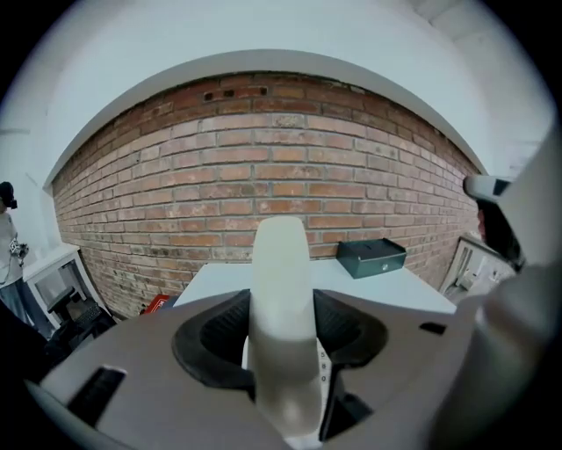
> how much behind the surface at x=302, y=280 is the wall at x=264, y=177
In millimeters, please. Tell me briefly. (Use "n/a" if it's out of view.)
338 millimeters, approximately.
